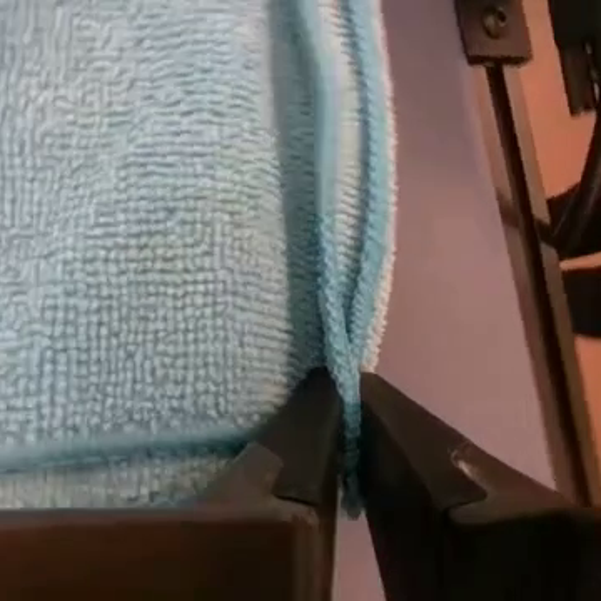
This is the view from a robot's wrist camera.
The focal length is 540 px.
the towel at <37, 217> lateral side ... left
